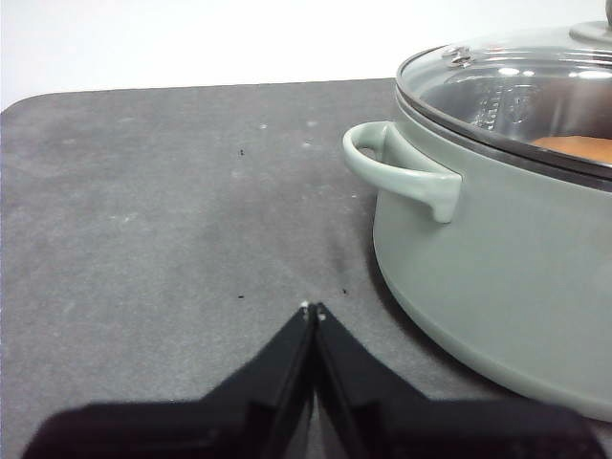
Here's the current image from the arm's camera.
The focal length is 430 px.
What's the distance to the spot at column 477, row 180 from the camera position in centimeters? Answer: 18.4cm
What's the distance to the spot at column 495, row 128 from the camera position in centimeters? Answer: 32.7cm
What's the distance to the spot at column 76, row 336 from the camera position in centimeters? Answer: 27.1cm
